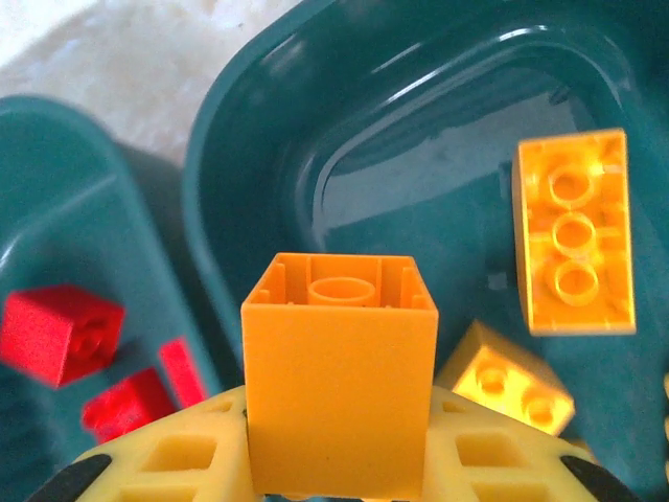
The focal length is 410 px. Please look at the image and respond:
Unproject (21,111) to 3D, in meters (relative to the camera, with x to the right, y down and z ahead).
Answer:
(-0.107, -0.049, 0.139)

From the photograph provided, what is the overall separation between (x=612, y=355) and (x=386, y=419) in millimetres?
130

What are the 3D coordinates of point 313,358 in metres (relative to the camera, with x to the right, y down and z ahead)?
(-0.003, 0.016, 0.065)

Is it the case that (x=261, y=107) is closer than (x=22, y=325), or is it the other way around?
(x=261, y=107)

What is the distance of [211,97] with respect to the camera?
0.118 metres

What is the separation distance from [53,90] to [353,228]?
0.585 ft

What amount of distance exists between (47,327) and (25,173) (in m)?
0.069

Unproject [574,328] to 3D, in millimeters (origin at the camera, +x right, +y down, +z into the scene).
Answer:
(80, 24, 136)

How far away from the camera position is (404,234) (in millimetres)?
171

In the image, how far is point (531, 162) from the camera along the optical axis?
137 mm

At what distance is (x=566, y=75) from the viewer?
0.495 ft

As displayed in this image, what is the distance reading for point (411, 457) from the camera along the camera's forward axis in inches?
2.44

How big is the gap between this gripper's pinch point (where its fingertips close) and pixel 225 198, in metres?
0.076

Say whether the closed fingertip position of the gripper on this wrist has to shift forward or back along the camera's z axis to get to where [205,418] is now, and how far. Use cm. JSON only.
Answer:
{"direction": "back", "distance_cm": 1.8}

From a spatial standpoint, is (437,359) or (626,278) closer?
(626,278)

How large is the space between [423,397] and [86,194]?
8.06 inches

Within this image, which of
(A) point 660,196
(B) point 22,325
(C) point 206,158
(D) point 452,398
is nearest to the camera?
(D) point 452,398

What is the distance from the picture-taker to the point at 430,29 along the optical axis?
0.452 ft

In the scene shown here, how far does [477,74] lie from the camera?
15.8 centimetres

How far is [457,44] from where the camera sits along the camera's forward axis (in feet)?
0.493

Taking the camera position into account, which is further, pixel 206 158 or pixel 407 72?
pixel 407 72

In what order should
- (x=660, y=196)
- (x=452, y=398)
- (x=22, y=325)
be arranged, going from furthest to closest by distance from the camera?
(x=22, y=325)
(x=660, y=196)
(x=452, y=398)

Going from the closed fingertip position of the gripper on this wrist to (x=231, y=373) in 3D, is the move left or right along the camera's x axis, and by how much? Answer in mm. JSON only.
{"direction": "left", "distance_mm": 33}

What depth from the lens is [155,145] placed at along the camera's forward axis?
0.659 ft

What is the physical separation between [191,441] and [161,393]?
14.8 cm

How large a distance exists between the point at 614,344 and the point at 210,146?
0.526 feet

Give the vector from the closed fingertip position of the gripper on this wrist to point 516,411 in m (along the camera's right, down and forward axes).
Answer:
(0.056, 0.013, 0.033)
